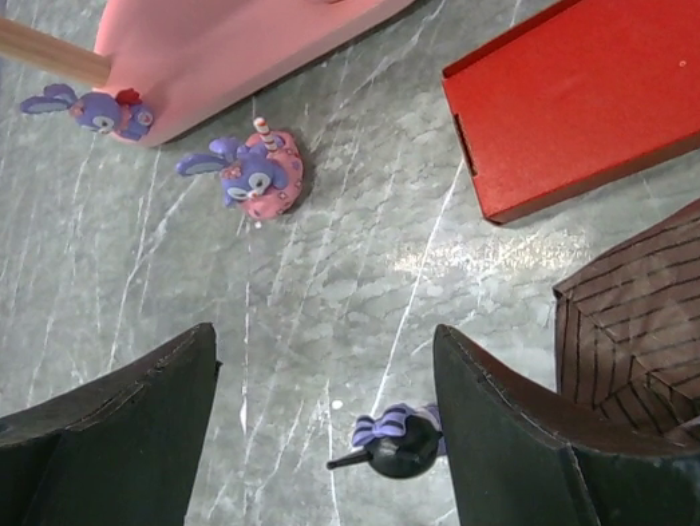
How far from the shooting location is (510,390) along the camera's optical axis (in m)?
0.09

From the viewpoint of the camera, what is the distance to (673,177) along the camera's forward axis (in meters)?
0.23

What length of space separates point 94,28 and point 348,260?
1.427ft

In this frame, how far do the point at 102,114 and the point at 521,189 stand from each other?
0.32m

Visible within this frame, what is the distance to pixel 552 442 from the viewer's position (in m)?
0.07

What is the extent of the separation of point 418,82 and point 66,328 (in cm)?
45.2

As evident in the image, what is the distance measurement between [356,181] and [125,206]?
272 millimetres

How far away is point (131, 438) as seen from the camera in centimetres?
8.9

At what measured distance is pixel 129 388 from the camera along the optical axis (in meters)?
0.09

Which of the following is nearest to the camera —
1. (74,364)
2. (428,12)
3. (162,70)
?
(428,12)

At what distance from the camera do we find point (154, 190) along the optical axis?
18.54 inches

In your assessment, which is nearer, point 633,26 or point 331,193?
point 633,26

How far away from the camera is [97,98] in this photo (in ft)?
1.30

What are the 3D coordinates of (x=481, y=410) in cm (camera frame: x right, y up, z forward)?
(2.4, -2.7, 9.5)

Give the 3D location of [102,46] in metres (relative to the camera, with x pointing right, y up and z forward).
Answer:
(-0.231, 0.202, 0.488)

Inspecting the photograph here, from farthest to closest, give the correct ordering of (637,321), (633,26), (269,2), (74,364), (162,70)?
(74,364) → (162,70) → (269,2) → (633,26) → (637,321)

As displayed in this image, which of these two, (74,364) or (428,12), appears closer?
(428,12)

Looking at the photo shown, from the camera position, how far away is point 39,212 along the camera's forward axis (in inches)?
24.00

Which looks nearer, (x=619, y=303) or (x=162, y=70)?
(x=619, y=303)

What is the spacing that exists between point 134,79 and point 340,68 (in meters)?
0.21

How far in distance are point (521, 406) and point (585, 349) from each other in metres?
0.07

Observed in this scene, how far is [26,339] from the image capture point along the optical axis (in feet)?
2.00

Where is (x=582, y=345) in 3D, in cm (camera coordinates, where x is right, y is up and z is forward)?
(6.7, -2.4, 15.1)
